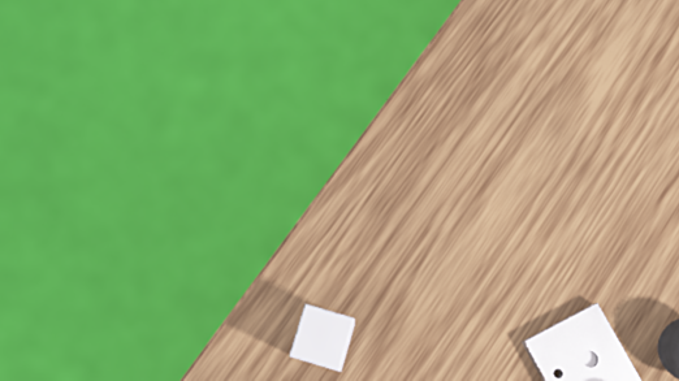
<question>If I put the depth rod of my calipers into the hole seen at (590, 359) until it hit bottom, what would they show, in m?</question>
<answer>0.004m</answer>
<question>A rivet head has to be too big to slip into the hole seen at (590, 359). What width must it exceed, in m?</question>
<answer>0.010m</answer>
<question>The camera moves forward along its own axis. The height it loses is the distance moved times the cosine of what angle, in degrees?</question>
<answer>12°</answer>
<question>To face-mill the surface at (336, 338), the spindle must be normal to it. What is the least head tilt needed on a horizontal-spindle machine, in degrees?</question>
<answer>90°</answer>
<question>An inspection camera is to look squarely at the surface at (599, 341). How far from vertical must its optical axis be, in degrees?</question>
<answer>0°</answer>
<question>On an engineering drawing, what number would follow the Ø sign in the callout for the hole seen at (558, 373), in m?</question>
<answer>0.006m</answer>
